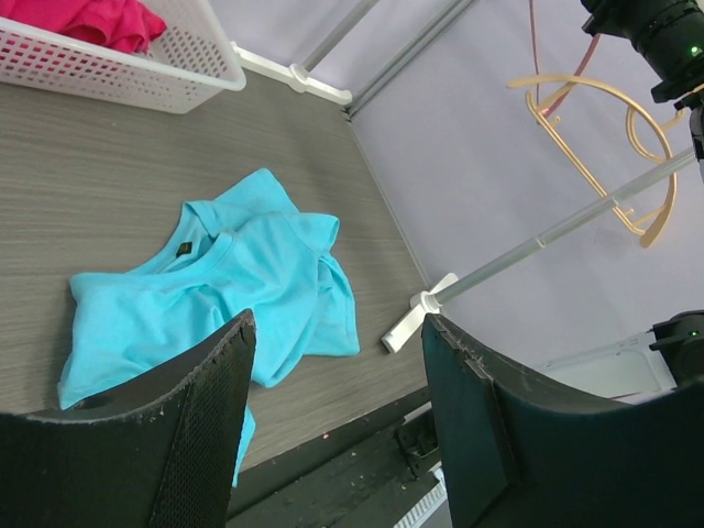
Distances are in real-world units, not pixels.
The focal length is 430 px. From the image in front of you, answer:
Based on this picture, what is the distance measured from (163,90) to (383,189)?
630 mm

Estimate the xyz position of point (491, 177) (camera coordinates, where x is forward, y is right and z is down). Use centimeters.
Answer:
(93.6, 30.0, -19.3)

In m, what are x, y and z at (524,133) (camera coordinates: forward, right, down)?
(0.890, 0.355, -0.275)

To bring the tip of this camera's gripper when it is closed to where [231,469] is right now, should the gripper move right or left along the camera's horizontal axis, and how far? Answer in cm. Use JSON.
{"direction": "left", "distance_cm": 3.0}

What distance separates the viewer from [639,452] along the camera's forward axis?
0.047 metres

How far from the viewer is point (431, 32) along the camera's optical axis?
3.236ft

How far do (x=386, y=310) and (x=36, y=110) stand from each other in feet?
1.840

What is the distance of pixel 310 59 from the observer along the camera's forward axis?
909 millimetres

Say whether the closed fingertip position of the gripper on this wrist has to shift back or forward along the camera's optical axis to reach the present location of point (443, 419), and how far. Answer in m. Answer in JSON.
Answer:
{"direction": "back", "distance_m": 0.030}

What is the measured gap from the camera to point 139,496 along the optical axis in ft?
0.210

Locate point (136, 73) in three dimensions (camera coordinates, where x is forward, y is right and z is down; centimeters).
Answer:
(48.7, -24.6, -22.0)

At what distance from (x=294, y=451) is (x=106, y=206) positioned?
34.3cm

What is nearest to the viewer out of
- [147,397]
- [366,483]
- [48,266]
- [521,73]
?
[147,397]

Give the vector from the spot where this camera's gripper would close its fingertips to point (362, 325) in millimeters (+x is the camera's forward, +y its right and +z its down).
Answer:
(542, 18, 76)

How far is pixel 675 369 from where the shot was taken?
0.464 m

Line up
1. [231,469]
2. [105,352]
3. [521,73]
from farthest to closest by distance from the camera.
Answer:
[521,73], [105,352], [231,469]

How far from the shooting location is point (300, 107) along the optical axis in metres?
0.916

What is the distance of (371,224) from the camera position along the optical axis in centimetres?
88.2

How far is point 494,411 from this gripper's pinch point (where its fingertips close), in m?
0.075

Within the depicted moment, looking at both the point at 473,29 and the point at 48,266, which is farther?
the point at 473,29

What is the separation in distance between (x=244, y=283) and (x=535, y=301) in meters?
0.640

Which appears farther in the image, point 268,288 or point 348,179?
point 348,179

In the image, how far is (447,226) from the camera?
100.2 cm

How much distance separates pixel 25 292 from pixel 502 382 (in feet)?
1.394

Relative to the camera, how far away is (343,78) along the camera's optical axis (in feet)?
3.441

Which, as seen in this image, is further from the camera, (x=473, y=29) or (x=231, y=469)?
(x=473, y=29)

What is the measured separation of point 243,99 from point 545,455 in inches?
31.97
